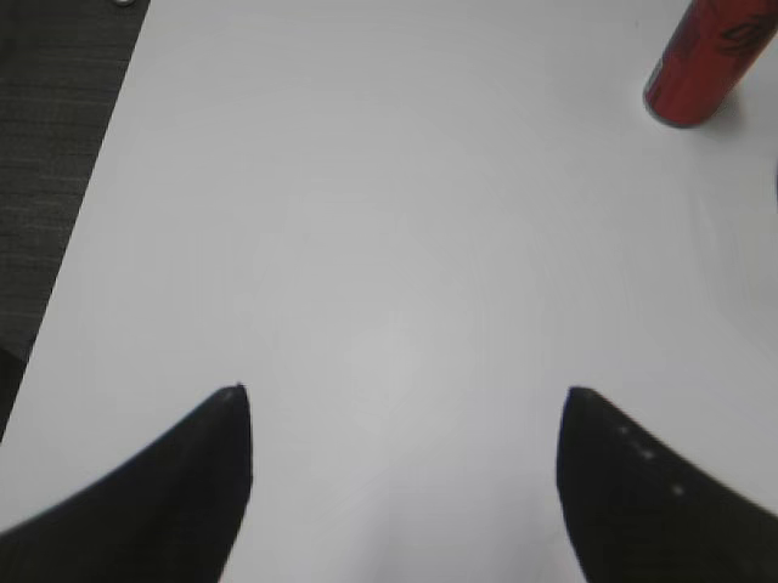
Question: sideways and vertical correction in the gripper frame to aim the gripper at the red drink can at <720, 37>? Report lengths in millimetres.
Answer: Right: 205 mm, up: 80 mm.

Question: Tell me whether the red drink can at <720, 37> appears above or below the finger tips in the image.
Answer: Above.

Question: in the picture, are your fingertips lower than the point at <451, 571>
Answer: No.

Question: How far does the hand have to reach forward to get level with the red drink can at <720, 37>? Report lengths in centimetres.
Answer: 31.3 cm.

